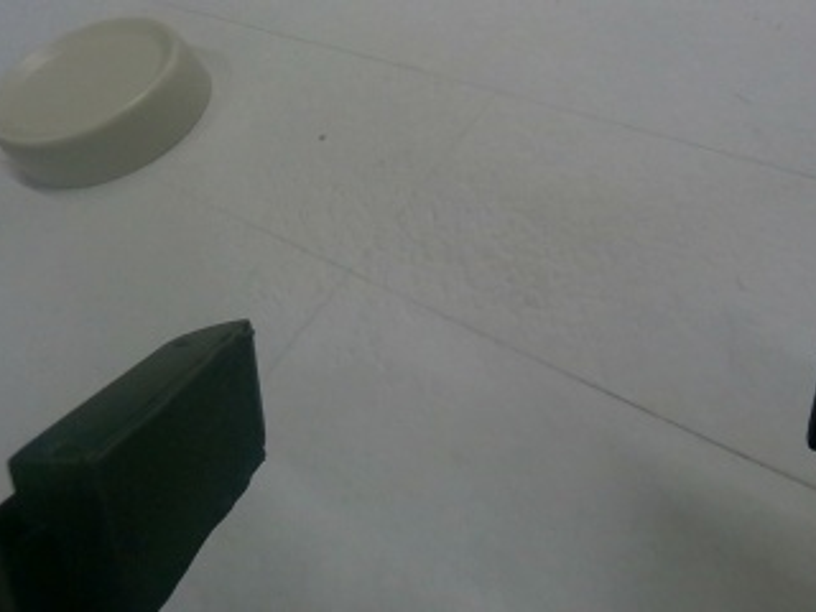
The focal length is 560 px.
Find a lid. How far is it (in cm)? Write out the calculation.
Location: (98, 100)
Edges: (7, 156), (190, 50)
Span in the image = sqrt((190 - 7)**2 + (156 - 50)**2) = 211 px
Actual span ~ 7.9 cm
Distance = focal length * actual span / span in the image = 560 * 7.9 / 211 = 21.0 cm
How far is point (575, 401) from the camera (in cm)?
14.6
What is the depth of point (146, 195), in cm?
21.0
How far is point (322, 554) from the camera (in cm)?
13.4
